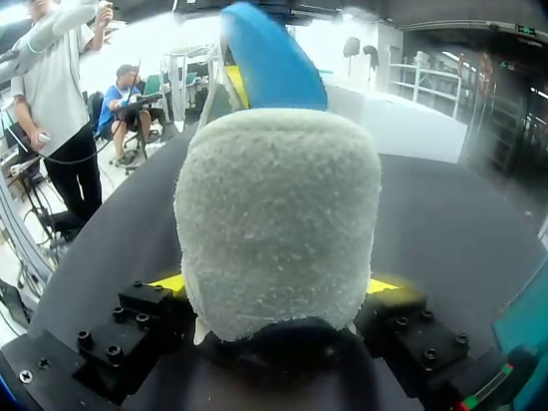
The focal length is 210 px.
Less than 0.097 m from the camera: is that where the surface at [385, 268] is? (yes/no)
no

The surface at [386, 33] — depth?
2.97 m

What's the distance to the surface at [106, 183] from the camera position?
1.75 m

